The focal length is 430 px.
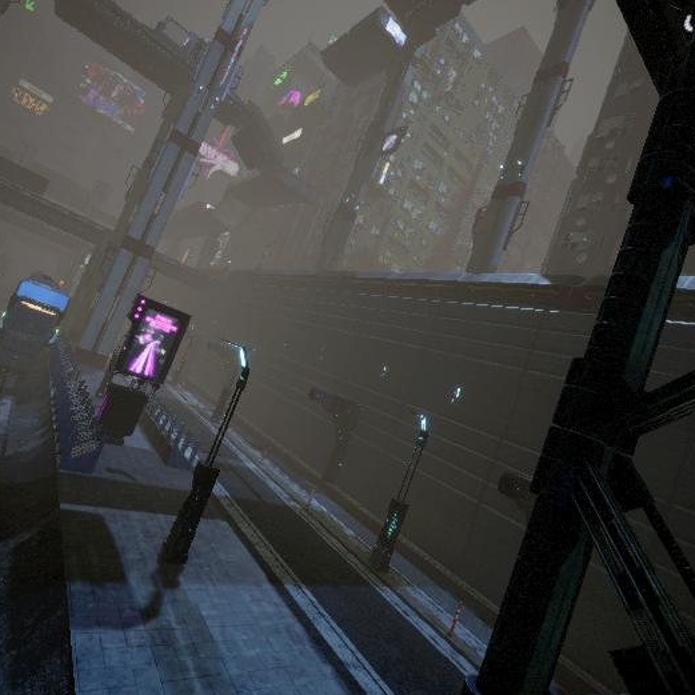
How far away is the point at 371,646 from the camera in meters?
10.6

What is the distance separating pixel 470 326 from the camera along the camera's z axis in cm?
2169

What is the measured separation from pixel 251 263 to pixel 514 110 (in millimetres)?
51972

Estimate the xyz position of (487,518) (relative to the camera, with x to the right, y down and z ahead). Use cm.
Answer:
(571, 698, 1778)

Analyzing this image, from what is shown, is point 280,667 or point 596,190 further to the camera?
point 596,190

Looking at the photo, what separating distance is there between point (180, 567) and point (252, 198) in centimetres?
5919

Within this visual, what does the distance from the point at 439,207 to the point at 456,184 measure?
5412mm

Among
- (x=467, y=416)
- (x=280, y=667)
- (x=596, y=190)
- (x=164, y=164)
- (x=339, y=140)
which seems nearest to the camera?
(x=280, y=667)

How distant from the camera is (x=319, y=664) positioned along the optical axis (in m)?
9.14

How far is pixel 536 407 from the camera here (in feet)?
59.1

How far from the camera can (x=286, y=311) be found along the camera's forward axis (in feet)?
121

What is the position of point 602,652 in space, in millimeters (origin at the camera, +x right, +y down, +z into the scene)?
(8023, 9631, 13868)

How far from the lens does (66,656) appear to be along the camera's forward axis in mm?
7039

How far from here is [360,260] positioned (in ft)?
192

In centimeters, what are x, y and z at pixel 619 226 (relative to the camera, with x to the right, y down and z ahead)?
(1861, -836, 2959)

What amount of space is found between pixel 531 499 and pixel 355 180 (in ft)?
118

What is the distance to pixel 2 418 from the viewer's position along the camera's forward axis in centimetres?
1638

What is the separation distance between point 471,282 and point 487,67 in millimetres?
61591

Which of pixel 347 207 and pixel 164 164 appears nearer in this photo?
pixel 164 164

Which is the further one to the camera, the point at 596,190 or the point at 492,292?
the point at 596,190

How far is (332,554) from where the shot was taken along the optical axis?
49.6 ft

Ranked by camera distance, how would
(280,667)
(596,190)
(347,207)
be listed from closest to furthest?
(280,667), (596,190), (347,207)

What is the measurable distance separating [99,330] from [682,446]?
34282 mm
